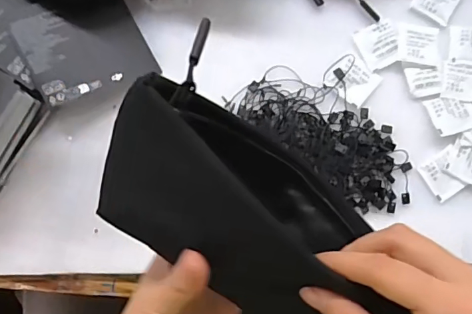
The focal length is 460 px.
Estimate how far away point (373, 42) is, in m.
0.420
